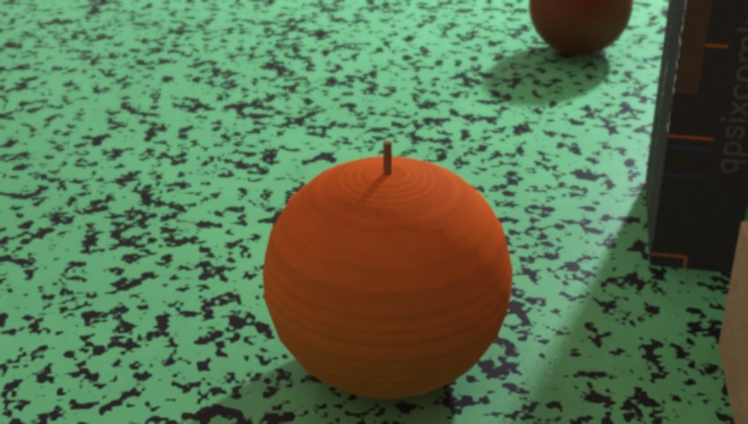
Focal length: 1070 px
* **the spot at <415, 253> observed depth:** 30 cm
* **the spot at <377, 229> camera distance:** 30 cm
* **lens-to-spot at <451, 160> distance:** 49 cm
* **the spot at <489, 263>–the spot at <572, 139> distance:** 21 cm
